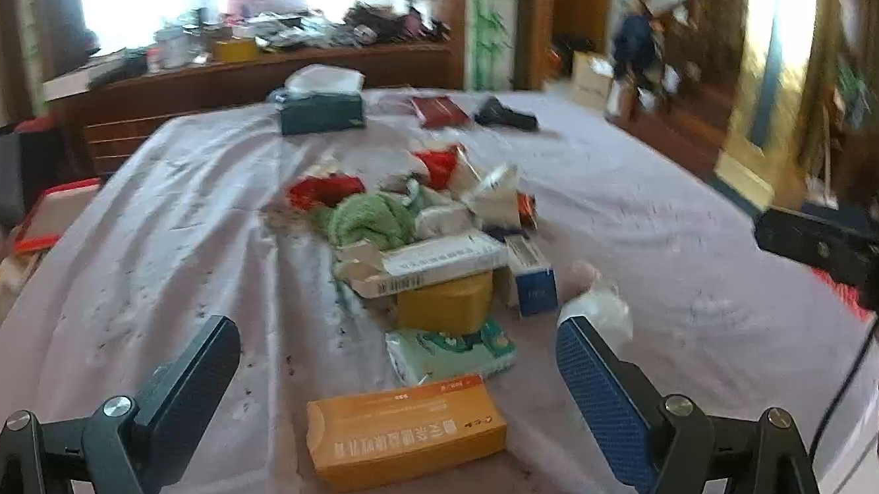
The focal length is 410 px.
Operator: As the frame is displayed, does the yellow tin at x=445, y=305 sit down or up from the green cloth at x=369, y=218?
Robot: Down.
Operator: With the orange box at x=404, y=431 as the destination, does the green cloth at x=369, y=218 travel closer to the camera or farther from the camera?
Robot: Closer.
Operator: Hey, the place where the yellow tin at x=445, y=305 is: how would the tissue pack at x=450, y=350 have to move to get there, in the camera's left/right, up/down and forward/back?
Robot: 3 mm left; 28 mm up; 13 mm forward.
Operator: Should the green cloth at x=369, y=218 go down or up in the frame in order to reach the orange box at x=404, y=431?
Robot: Down.
